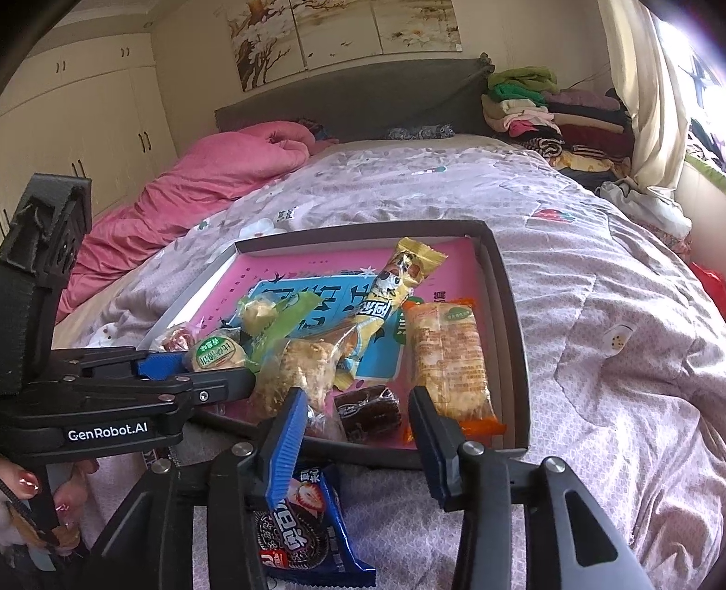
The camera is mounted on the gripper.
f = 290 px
the blue cookie packet distance from viewpoint: 9 cm
pink duvet visible: 1
camera proximity the long yellow wafer packet vs the spot at (320,422): the spot at (320,422)
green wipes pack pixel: not in this picture
the lilac flowered quilt at (595,321) ↔ the spot at (493,330) distance: 8 cm
